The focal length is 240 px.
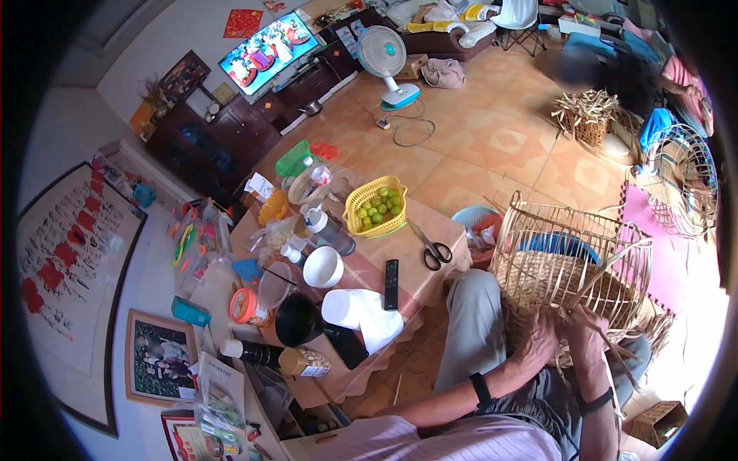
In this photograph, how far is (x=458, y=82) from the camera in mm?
1650

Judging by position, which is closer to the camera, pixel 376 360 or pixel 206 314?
pixel 376 360

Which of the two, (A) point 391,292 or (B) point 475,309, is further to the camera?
(A) point 391,292

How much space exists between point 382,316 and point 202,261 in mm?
1087

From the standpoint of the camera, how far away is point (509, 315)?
0.455m

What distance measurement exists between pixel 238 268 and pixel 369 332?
26.28 inches

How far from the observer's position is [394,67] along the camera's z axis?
46.76 inches

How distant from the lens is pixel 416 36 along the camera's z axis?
163.1 centimetres

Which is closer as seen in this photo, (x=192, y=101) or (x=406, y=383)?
(x=406, y=383)

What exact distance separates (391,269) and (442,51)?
2178 millimetres

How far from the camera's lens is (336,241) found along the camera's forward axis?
2.396 feet

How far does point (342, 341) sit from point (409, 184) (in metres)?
0.991

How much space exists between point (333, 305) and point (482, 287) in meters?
0.348

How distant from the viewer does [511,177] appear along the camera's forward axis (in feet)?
3.570

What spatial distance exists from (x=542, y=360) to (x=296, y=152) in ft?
4.470

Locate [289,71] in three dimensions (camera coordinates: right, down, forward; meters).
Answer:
(-1.193, -2.300, 2.552)

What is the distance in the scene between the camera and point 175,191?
5.700ft

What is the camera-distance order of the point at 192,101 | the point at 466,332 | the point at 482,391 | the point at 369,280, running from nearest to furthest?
the point at 482,391 → the point at 466,332 → the point at 369,280 → the point at 192,101

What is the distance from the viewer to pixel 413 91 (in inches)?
49.55

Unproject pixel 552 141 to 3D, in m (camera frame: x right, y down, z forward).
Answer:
(1.084, -0.576, 1.046)

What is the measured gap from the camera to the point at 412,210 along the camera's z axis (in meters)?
0.746

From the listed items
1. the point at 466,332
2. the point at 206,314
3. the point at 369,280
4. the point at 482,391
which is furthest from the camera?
the point at 206,314

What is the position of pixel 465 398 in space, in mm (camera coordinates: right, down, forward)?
(155, 278, 310)
